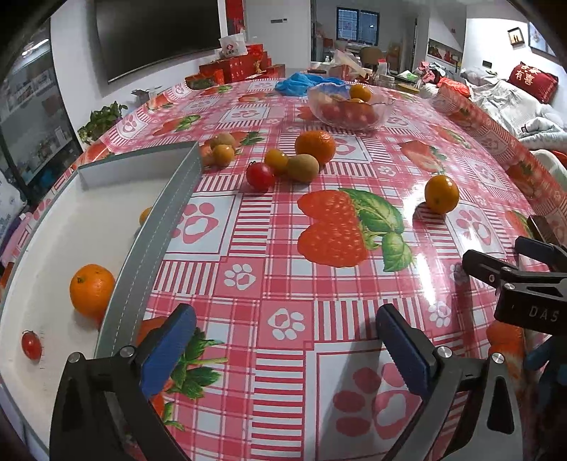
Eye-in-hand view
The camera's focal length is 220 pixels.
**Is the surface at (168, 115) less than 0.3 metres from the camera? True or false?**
false

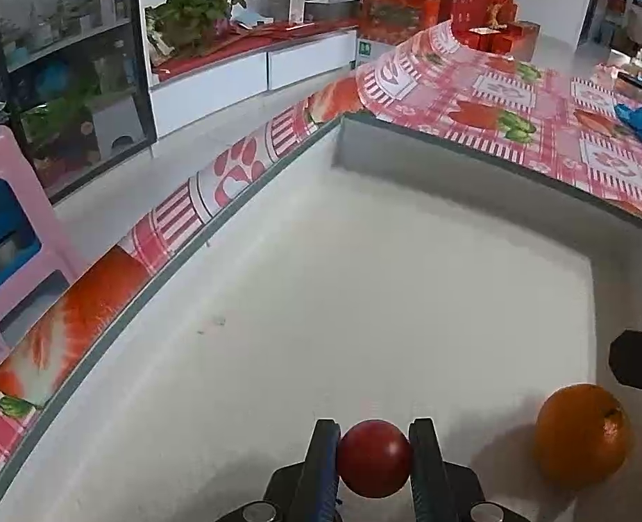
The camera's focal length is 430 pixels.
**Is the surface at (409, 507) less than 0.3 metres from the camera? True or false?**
true

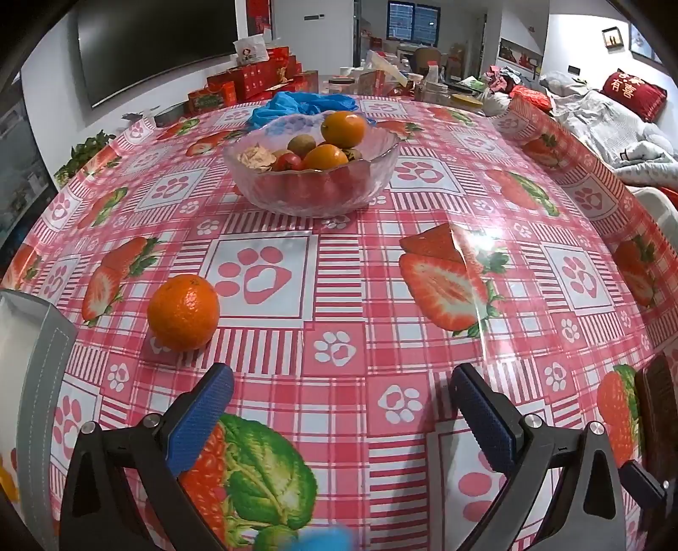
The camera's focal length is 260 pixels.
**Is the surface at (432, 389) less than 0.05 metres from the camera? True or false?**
false

